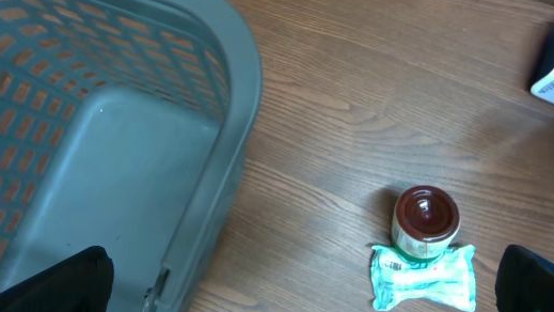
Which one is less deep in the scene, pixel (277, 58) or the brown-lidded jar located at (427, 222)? The brown-lidded jar located at (427, 222).
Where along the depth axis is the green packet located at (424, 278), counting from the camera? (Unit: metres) 0.407 metres.
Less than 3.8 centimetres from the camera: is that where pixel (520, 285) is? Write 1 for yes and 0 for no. 0
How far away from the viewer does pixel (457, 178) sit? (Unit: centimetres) 44.8 centimetres.
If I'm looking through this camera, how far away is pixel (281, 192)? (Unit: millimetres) 461 millimetres.
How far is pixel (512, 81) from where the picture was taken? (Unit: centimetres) 46.2 centimetres.
